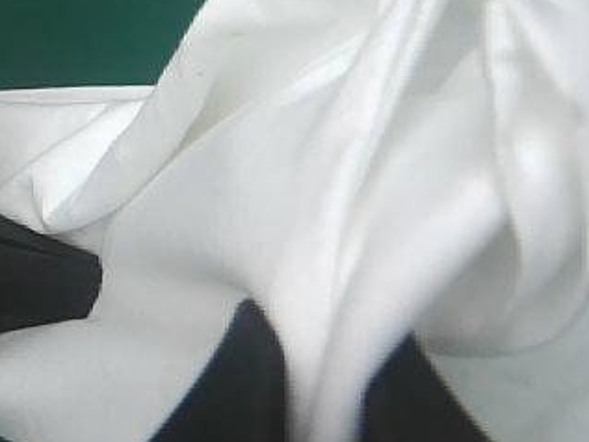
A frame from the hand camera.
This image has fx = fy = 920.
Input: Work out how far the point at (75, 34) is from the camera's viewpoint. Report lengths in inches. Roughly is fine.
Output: 14 inches
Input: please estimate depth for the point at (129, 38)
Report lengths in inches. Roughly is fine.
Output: 14 inches
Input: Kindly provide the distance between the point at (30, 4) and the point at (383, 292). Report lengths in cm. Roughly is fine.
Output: 32 centimetres
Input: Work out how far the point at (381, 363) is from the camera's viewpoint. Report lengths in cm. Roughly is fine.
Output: 10 centimetres
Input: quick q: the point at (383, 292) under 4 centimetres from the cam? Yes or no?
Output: no
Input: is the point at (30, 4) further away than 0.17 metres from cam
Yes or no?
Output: yes
